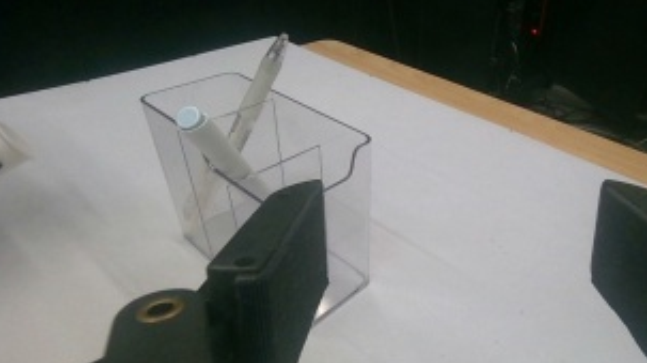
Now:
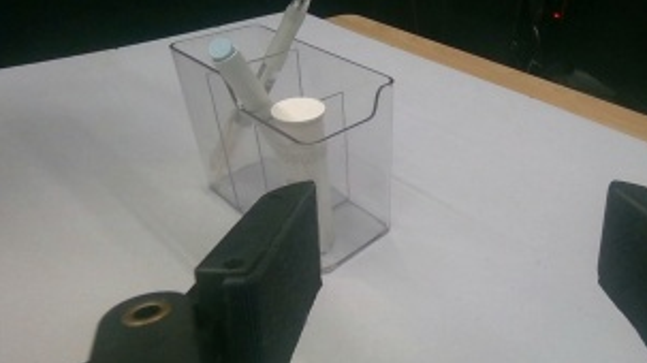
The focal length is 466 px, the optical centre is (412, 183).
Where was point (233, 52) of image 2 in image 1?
[202, 121]
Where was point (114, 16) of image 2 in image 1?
[86, 40]
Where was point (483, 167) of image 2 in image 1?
[464, 208]
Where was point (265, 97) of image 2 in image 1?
[238, 155]
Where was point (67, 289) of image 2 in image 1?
[29, 359]
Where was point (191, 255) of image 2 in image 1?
hidden
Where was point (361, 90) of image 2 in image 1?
[339, 146]
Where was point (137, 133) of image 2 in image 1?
[108, 176]
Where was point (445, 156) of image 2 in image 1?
[425, 197]
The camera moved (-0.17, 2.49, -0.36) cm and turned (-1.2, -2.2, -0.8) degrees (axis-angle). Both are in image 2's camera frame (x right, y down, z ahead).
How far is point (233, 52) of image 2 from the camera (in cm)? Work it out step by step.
Match in image 1: (202, 121)
Lens distortion: small
Corrected for the turn = (202, 121) rotated by (1.2, 2.2, 0.8) degrees = (224, 109)
Disparity in y = 109 − 52 = 57 px
Pixels from centre = 109 − 183 = -74 px
Depth = (focal length × move down − pixels from centre × move ahead) / disparity = (466 × 2.49 − (-74) × (-0.36)) / 57 = (1160.34 − 26.64) / 57 = 1133.7 / 57 = 19.9 cm
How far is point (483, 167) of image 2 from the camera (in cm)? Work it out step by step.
Match in image 1: (464, 208)
Lens distortion: small
Corrected for the turn = (464, 208) rotated by (1.2, 2.2, 0.8) degrees = (482, 199)
Disparity in y = 199 − 167 = 32 px
Pixels from centre = 199 − 183 = 16 px
Depth = (focal length × move down − pixels from centre × move ahead) / disparity = (466 × 2.49 − 16 × (-0.36)) / 32 = (1160.34 − (-5.76)) / 32 = 1166.1 / 32 = 36.4 cm
